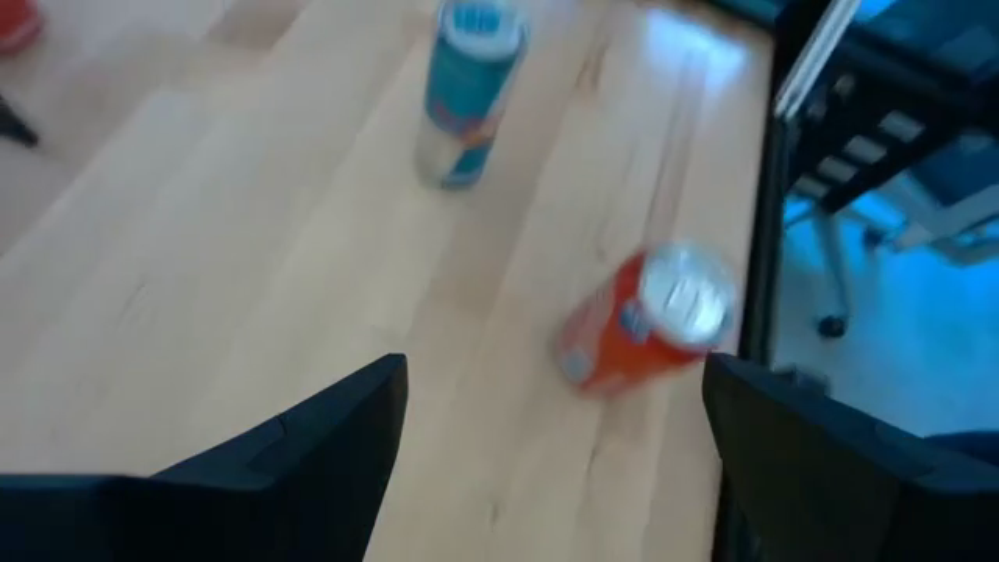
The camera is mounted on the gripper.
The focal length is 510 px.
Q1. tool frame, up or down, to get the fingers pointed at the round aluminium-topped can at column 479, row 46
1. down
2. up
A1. 2.

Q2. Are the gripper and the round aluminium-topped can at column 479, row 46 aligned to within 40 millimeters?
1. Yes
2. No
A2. 2.

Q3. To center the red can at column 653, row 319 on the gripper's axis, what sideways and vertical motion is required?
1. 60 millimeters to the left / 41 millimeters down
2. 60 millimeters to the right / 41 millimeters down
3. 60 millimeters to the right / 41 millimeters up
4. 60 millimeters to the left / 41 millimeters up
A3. 2.

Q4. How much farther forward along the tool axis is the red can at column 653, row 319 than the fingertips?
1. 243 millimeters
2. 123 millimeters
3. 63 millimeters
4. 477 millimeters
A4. 2.

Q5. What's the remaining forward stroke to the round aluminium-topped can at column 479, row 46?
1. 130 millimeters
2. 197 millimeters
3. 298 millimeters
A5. 2.

